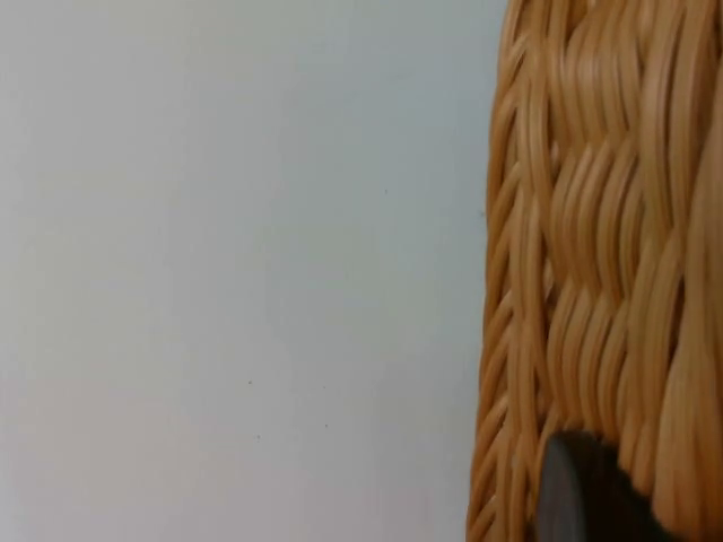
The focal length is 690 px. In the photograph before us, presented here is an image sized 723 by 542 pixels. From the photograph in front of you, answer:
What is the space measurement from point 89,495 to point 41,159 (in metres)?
0.113

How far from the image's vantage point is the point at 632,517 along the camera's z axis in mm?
87

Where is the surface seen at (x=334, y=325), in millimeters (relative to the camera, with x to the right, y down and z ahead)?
(-12, 17, 272)

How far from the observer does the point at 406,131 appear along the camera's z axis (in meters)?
0.282

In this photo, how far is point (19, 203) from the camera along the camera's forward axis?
22.3 centimetres

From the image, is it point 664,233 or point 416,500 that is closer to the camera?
point 664,233

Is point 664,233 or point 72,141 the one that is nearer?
point 664,233

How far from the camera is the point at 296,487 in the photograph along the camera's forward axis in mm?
269

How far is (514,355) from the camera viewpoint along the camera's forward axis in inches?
5.64

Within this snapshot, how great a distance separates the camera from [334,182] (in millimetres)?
269

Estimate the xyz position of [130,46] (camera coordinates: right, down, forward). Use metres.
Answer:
(-0.079, -0.080, 0.235)

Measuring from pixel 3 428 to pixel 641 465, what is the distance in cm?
20.0

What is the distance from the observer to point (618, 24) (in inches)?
4.38

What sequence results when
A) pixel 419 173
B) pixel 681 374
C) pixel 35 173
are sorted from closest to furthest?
pixel 681 374
pixel 35 173
pixel 419 173

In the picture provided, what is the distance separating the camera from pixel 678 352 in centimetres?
9.5

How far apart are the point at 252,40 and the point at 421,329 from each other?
0.131 m

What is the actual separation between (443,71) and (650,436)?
219 millimetres

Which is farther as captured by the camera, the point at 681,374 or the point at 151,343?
the point at 151,343

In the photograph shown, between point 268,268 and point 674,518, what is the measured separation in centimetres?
18.8

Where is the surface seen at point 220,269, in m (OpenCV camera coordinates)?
(-0.053, -0.005, 0.251)

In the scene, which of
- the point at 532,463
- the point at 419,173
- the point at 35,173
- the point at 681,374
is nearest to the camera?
the point at 681,374

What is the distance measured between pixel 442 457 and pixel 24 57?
0.217 meters

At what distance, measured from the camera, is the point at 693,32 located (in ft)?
0.304
